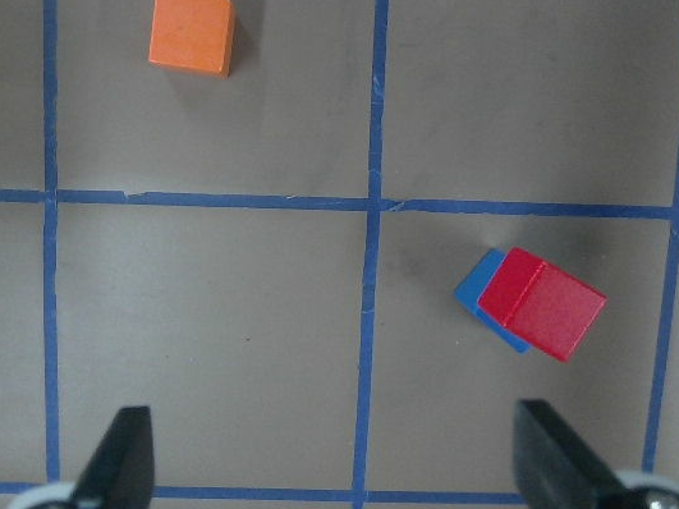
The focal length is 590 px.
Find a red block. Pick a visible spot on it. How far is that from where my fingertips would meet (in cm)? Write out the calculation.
Where the fingertips would meet: at (328, 416), depth ≈ 16.0 cm
Red block: at (531, 297), depth ≈ 36.2 cm
Ahead = object depth - fingertip depth = 36.2 - 16.0 = 20.2 cm
Right of the fingertips ≈ 13.8 cm
Down from the fingertips ≈ 0.0 cm
Straight-line distance = √(ahead² + right² + down²) = √(20.2² + 13.8² + 0.0²) = 24.5 cm
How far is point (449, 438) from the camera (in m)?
0.480
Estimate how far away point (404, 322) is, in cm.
46.8
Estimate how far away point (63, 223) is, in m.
0.455
